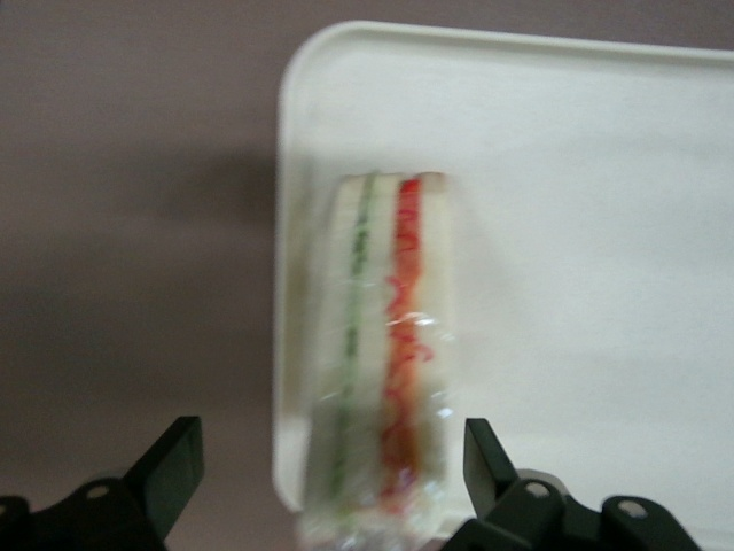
### Which one is closer up, the spot at (252,191) or the sandwich?
sandwich

### How far into the scene is the spot at (298,429), counting from the camera (mm)?
255

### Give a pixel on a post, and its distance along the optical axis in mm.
can't see any post

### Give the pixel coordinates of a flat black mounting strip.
not found

### Locate the tray and estimate the distance from the camera (mm).
(572,230), 214 millimeters

